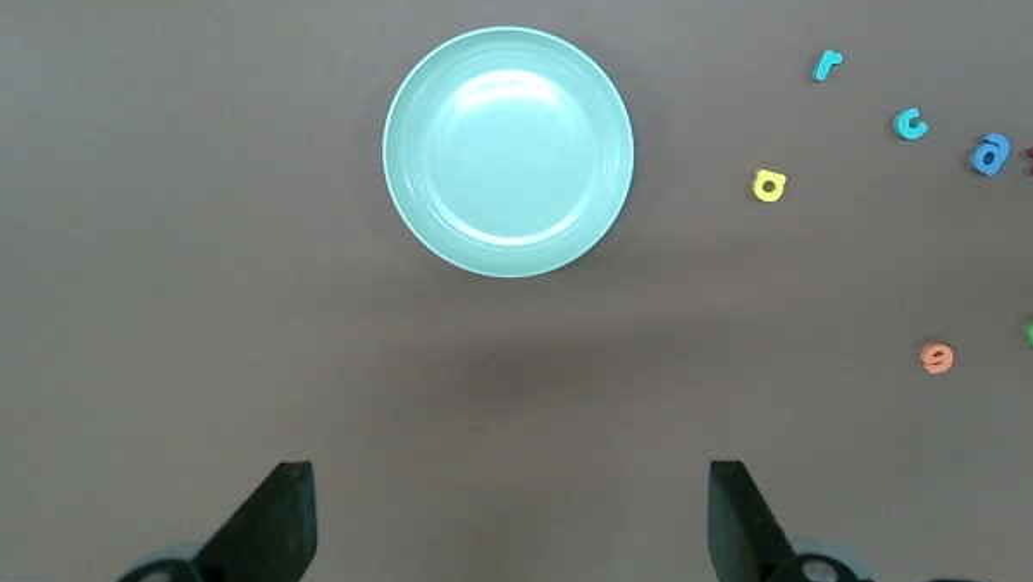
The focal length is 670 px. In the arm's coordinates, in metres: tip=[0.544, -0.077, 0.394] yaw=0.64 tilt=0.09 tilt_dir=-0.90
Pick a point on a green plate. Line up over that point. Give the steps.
Green plate: at (507, 138)
Going straight down, the gripper lands at: (542, 212)
Error right in the image ≈ -0.027 m
Error up in the image ≈ 0.060 m
Image right, in the arm's axes = (cos(yaw), sin(yaw)) = (cos(0.64), sin(0.64)) = (0.802, 0.597)
Image up, in the arm's axes = (-sin(yaw), cos(yaw)) = (-0.597, 0.802)
Move = error right × image right + error up × image up = -0.027 × (0.802, 0.597) + 0.060 × (-0.597, 0.802) = (-0.057, 0.032) m
Goal = tip + move = (0.544, -0.077) + (-0.057, 0.032) = (0.487, -0.045) m
Distance to move = √((-0.057)² + 0.032²) = 0.065 m
Lined up before moving (within 0.02 m)? 0.065 ≥ 0.02, so no
